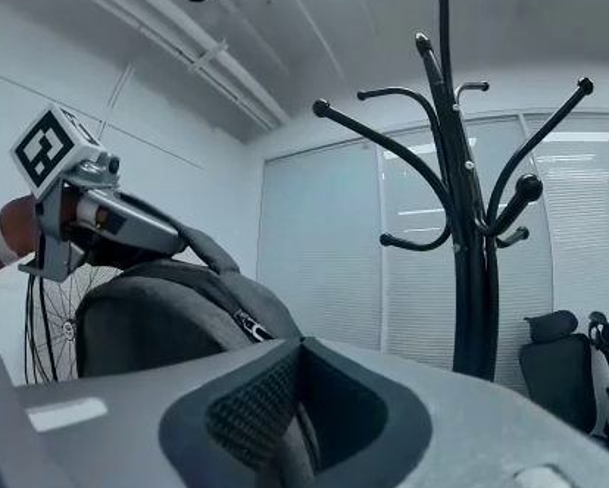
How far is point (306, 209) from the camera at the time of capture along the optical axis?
1744 millimetres

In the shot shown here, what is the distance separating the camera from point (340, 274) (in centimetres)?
153.8

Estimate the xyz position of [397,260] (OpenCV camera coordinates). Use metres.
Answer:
(0.595, 0.111, 1.355)

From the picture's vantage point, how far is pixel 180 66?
1449 millimetres

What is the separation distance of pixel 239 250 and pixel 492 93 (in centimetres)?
244.1

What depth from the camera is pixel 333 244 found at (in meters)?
1.598

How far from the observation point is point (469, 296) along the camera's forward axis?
21.6cm

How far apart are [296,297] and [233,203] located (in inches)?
40.75

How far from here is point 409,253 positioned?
132.5 cm

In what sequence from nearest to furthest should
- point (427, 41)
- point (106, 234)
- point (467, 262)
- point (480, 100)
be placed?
point (106, 234) → point (467, 262) → point (427, 41) → point (480, 100)

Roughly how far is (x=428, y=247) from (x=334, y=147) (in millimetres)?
1625

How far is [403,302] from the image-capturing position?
1306 millimetres

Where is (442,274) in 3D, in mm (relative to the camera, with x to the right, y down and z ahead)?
(829, 188, 1216)

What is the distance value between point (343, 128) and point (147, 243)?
1827 mm

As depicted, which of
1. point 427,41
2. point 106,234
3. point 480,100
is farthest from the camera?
point 480,100

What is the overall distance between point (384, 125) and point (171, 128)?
5.444 feet

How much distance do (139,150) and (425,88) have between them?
217.5 centimetres

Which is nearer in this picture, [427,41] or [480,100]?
[427,41]

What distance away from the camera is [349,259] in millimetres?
1524

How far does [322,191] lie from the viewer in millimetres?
1700

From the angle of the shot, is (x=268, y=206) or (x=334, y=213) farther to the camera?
(x=268, y=206)

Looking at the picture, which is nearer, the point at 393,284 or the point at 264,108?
the point at 393,284

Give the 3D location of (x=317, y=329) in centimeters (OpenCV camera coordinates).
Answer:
(9.1, 62.6, 155.9)
